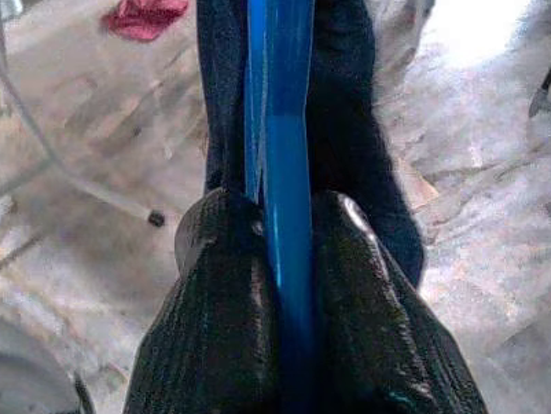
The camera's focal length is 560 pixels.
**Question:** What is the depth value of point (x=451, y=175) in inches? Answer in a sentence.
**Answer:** It's about 45.3 inches away.

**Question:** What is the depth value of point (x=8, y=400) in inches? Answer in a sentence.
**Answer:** It's about 16.0 inches away.

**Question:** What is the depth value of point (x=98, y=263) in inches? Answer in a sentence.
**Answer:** It's about 39.8 inches away.

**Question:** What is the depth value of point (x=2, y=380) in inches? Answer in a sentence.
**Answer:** It's about 15.6 inches away.

